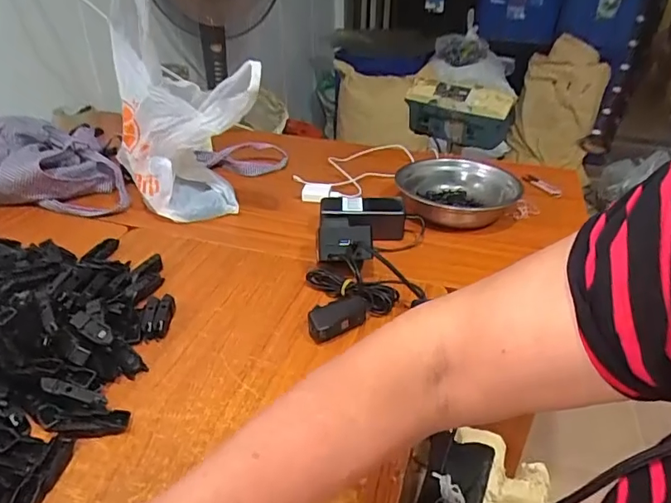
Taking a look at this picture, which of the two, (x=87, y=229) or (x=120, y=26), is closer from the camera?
(x=120, y=26)

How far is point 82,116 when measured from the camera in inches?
45.37

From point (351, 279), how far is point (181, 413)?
248 mm

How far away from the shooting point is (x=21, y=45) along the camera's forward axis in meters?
1.085

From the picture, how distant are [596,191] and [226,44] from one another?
5.438 ft

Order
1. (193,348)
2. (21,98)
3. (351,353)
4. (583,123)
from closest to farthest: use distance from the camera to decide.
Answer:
(351,353)
(193,348)
(21,98)
(583,123)

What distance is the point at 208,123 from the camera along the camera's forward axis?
714 millimetres

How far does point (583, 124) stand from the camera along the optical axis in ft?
6.841

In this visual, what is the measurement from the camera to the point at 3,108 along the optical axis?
1.159m

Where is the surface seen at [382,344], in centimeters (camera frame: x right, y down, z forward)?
(2.9, 5.7, 30.3)

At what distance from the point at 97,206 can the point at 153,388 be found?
465 millimetres

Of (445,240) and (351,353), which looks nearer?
(351,353)

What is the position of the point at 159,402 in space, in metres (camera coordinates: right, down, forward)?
(-0.177, 0.152, 0.494)

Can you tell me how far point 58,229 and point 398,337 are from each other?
0.696 metres

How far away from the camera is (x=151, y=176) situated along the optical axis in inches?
30.24

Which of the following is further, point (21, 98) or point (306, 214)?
point (21, 98)

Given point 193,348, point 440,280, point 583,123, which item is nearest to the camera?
point 193,348

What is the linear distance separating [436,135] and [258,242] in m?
0.698

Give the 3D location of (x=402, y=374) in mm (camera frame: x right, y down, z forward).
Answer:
(40, 73, 294)

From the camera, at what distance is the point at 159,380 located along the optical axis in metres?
0.516

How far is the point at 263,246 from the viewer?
2.406ft

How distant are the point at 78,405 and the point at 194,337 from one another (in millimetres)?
141

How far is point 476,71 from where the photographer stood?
2060mm
